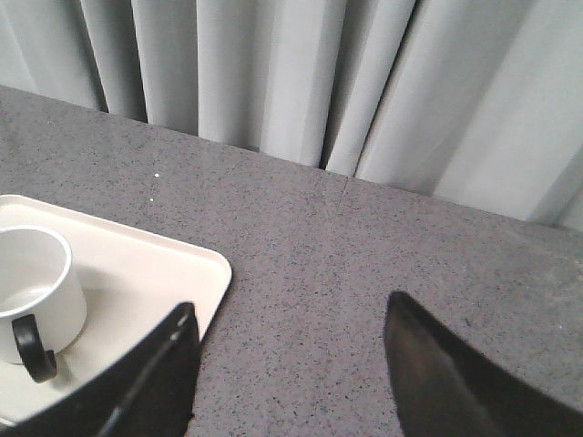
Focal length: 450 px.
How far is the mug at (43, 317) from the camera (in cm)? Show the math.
Physical size: about 12.9 cm
Endpoints: (43, 227), (43, 381)
Size in pixels = 381 - 227 = 154 px
Distance from the camera = focal length * physical size / size in pixels = 450 * 12.9 / 154 = 37.7 cm
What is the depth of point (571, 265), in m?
0.554
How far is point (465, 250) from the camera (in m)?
0.554
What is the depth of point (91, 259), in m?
0.484
